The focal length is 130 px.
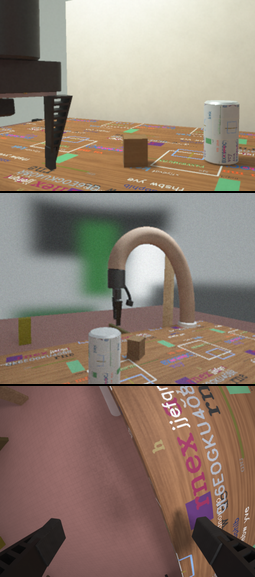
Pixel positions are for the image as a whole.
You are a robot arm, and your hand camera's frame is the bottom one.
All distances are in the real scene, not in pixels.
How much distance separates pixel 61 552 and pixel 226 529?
1.469m

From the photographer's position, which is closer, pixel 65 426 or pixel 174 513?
pixel 174 513

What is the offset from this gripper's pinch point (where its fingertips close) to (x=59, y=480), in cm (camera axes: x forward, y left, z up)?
(82.5, 55.2, 4.4)

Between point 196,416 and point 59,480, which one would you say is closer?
point 196,416

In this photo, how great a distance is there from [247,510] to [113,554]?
47.21 inches

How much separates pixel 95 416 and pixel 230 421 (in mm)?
878

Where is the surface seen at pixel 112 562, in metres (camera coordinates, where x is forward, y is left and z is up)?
(1.096, 0.151, -0.837)

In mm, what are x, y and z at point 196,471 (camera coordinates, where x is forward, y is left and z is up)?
(113, -70, 10)

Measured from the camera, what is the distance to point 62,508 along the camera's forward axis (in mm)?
959

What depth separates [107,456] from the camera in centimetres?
86.4

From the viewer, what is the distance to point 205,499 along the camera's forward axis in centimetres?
11.9

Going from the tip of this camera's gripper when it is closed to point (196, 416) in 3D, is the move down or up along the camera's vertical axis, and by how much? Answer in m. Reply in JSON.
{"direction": "up", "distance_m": 0.099}

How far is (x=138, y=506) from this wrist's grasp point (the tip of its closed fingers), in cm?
88.8

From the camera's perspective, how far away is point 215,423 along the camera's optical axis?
101mm

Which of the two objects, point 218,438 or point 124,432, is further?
point 124,432

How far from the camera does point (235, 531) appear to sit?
13.3cm

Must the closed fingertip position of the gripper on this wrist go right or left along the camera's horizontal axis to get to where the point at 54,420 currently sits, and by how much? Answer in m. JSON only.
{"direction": "left", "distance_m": 0.578}

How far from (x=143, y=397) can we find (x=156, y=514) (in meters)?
0.959

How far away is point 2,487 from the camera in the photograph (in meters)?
0.923

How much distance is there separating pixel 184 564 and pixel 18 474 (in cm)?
137.7

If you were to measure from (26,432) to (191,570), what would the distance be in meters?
1.331

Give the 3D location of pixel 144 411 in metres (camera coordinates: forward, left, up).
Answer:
(0.100, -0.016, 0.063)

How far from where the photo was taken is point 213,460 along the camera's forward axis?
0.110 metres

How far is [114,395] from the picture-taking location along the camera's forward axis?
0.321ft

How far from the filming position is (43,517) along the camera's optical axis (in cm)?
98.6
